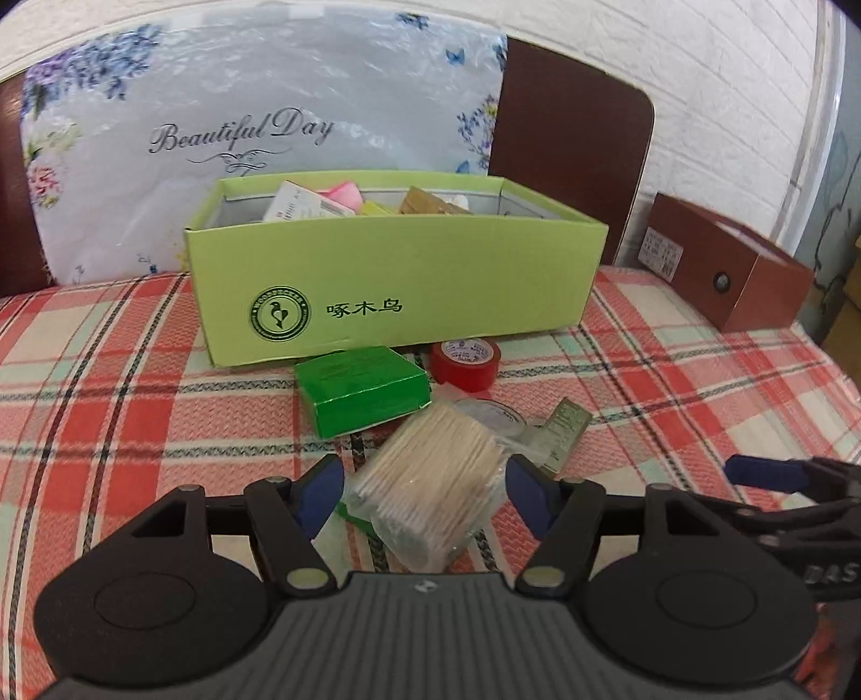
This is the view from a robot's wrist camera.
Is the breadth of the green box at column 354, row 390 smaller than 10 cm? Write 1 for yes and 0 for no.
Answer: 1
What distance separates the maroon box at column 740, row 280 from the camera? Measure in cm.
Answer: 34.3 cm
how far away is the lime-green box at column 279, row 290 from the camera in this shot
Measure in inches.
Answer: 8.1 in
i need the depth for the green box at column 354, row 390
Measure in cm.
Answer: 18.9 cm
